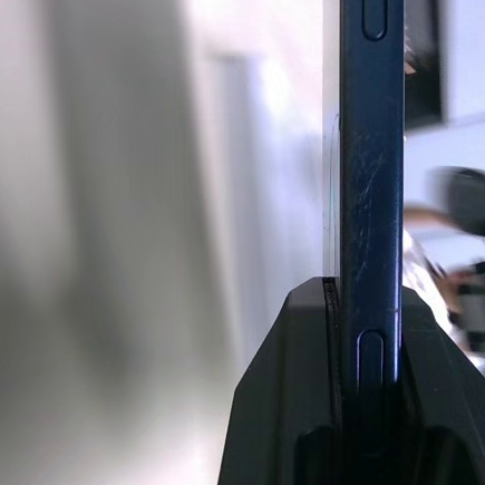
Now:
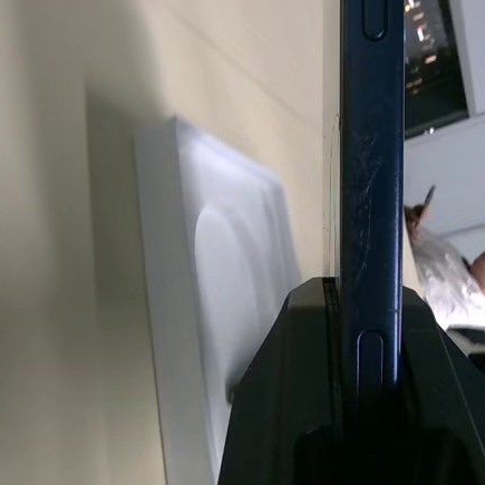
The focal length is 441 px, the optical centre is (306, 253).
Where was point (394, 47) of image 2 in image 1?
on the gripper
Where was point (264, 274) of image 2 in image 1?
[258, 241]
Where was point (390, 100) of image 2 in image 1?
on the gripper
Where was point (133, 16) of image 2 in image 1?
out of view
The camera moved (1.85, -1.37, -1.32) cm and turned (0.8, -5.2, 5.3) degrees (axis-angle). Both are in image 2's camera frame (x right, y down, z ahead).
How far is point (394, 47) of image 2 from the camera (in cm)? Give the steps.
Match in image 1: it moves with the camera, so can't triangulate
Depth by eye: about 6.5 cm
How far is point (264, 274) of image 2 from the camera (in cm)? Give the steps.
Match in image 1: (258, 241)
Lens distortion: small
Without the rotation = (258, 241) rotated by (-0.8, 5.2, -5.3) degrees = (298, 250)
Disparity in x = 298 - 264 = 34 px
Pixels from centre = 298 - 306 = -8 px
Depth = (focal length * move right - pixels from centre * move ahead) / disparity = (441 * 1.85 - (-8) * (-1.32)) / 34 = (815.85 - 10.56) / 34 = 805.29 / 34 = 23.7 cm
